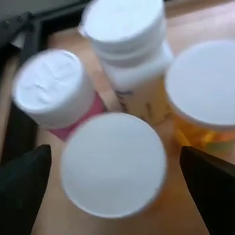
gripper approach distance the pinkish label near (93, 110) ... 0.8 cm.
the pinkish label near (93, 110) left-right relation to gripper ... Left.
